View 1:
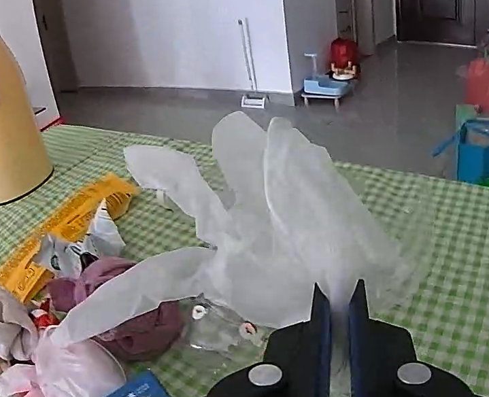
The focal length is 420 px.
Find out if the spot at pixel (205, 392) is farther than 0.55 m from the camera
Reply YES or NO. NO
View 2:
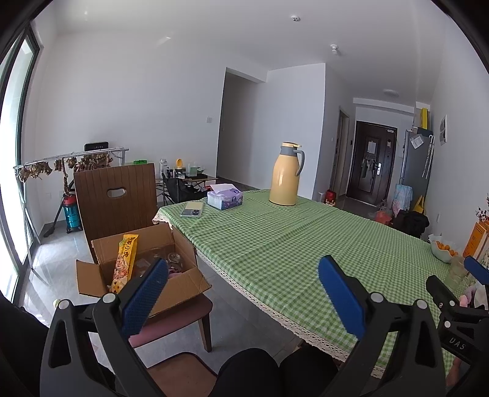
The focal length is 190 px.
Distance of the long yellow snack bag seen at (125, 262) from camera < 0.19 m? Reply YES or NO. NO
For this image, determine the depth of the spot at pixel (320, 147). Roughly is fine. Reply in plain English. Relative to the camera, the spot at pixel (320, 147) sits at a depth of 2.93 m.
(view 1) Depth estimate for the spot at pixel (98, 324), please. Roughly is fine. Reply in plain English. The spot at pixel (98, 324) lies at roughly 0.16 m from the camera.
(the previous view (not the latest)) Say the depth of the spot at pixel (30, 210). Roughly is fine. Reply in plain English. The depth of the spot at pixel (30, 210) is 0.56 m.
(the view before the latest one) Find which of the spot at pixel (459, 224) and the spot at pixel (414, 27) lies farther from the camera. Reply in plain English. Of the spot at pixel (459, 224) and the spot at pixel (414, 27), the more distant from the viewpoint is the spot at pixel (414, 27).
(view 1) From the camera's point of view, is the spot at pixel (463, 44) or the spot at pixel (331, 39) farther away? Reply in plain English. Between the spot at pixel (331, 39) and the spot at pixel (463, 44), the object deeper in the scene is the spot at pixel (463, 44).
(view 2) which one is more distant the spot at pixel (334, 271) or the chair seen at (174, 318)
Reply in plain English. Of the spot at pixel (334, 271) and the chair seen at (174, 318), the one sitting further away is the chair seen at (174, 318).
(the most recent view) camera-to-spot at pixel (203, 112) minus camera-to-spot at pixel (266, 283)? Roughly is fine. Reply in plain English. The front-to-back separation from the spot at pixel (266, 283) back to the spot at pixel (203, 112) is 2.36 m.
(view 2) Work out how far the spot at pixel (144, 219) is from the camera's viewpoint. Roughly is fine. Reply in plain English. The z-distance from the camera to the spot at pixel (144, 219) is 0.79 m.
